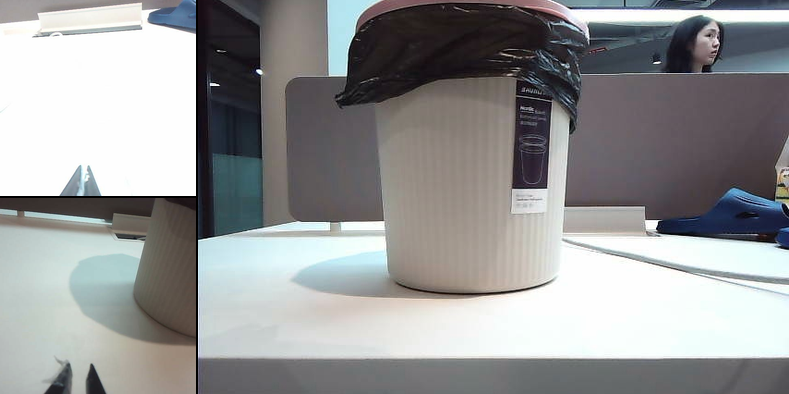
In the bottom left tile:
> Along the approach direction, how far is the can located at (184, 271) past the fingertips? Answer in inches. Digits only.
6.3
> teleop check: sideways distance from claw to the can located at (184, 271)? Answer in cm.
11.9 right
